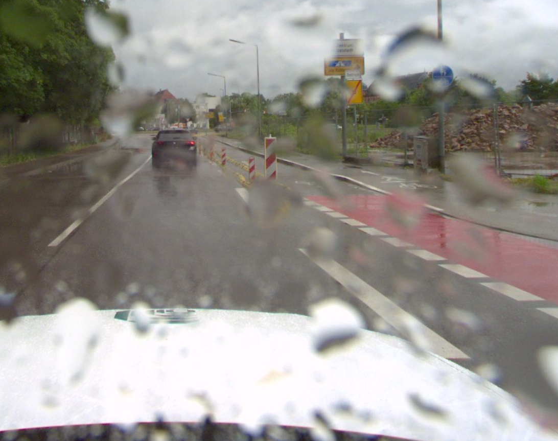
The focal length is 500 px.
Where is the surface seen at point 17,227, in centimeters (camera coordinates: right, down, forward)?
(-418, 20, 737)

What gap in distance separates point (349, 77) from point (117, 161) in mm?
9358

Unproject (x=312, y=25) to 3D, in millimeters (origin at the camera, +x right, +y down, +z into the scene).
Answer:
(1334, -7830, 20276)

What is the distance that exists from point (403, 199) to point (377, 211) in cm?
180

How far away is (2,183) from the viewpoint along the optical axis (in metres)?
13.4

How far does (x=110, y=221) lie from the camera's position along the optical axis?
7.96 metres

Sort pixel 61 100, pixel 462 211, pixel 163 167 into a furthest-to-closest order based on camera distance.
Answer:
pixel 61 100 > pixel 163 167 > pixel 462 211

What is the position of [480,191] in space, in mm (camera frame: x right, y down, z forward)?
(4235, -760, 12661)

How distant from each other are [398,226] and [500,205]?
3106 millimetres

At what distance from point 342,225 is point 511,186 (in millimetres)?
6132

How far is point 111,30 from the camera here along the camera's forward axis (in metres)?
37.9

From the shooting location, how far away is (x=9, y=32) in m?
15.7

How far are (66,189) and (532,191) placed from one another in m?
10.7

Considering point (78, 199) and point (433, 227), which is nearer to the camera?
point (433, 227)

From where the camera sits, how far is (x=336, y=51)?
20363 mm

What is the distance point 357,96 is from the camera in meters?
19.6

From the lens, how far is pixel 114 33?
39.3 meters

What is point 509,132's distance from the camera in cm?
2710

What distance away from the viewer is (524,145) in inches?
1030

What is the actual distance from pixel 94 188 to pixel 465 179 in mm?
9375

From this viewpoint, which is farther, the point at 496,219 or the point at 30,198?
the point at 30,198

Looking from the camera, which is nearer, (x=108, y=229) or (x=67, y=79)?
(x=108, y=229)

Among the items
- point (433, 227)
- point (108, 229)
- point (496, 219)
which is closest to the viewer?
point (108, 229)
